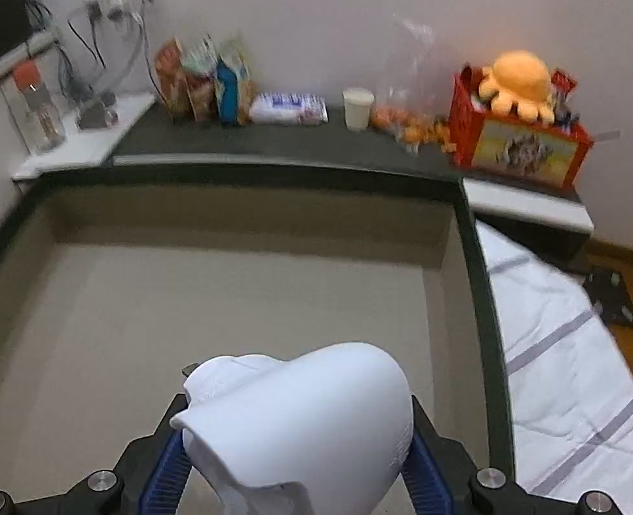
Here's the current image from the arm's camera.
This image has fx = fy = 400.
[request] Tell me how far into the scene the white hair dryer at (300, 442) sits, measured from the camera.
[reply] Approximately 7.5 centimeters.
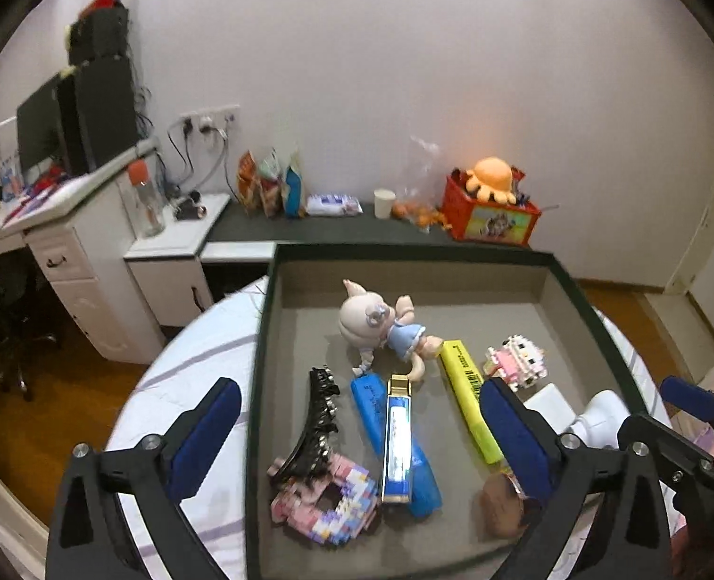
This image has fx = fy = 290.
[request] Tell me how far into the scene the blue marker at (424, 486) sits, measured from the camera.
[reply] Approximately 13.6 centimeters.
